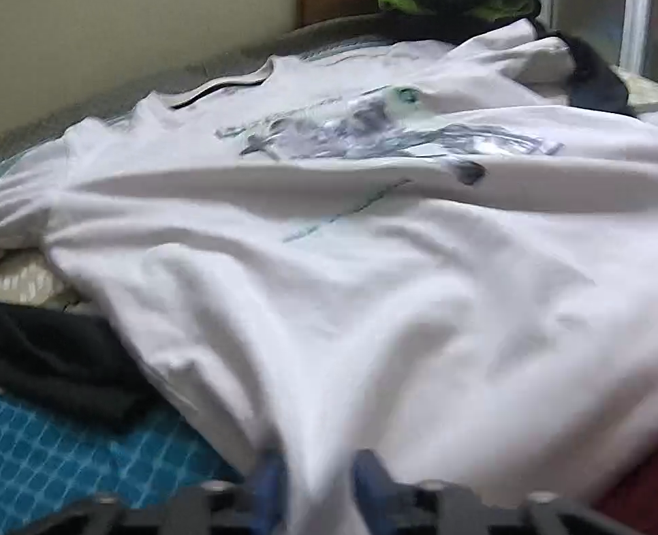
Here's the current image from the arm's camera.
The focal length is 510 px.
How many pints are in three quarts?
Six pints
Which is nearer to us in this shot, the black garment at (24, 345) or the spot at pixel (191, 386)?
The spot at pixel (191, 386).
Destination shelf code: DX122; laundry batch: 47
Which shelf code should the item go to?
It should go to shelf DX122.
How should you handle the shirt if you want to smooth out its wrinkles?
Grip the fabric gently near the hem and pull it slowly until it lies flat, without yanking it.
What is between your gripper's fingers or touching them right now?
The lower part of the white shirt
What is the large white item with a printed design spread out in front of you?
It is a white short-sleeved T-shirt.
